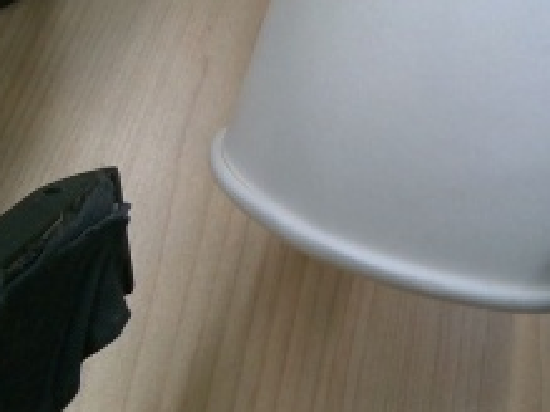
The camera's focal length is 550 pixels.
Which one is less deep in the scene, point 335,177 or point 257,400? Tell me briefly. Weighing point 335,177 against point 257,400 for camera distance, the nearer is point 335,177.
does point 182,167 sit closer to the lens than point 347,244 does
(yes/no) No
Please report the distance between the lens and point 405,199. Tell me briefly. From the viewpoint of this photo, point 405,199 is 82 mm away.
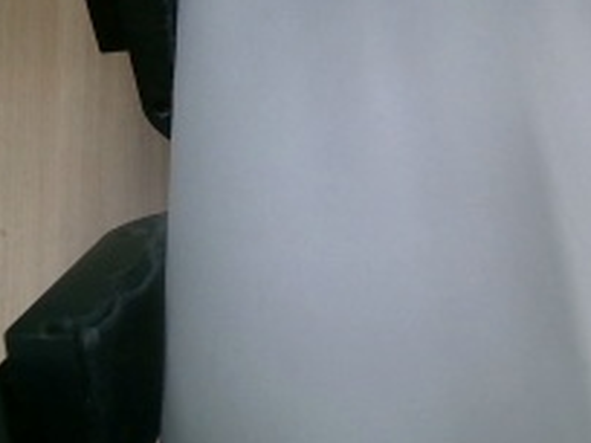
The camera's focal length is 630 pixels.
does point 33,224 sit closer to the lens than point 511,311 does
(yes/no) No
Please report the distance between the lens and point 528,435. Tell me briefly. From the viewpoint of this photo, point 528,435 is 58 mm away.
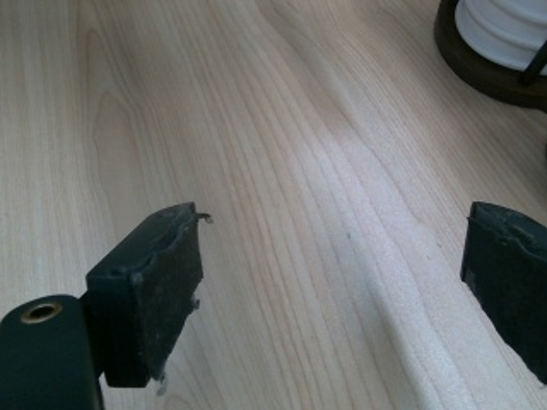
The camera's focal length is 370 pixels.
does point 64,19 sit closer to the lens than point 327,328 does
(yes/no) No
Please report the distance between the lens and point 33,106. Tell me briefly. From the viewpoint of this photo, point 33,106 is 231 mm away.
